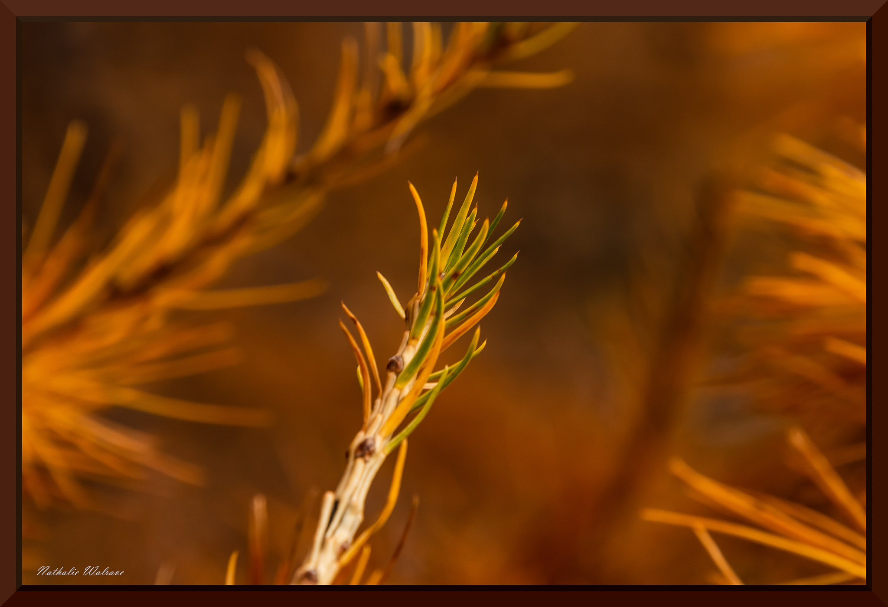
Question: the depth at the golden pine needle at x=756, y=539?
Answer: approximately 7.3cm

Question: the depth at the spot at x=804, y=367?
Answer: approximately 9.4cm

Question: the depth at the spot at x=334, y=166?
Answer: approximately 7.4cm

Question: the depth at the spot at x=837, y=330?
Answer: approximately 9.0cm

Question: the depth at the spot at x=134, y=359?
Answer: approximately 8.9cm

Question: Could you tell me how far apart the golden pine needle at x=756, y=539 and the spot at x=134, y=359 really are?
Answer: approximately 7.7cm

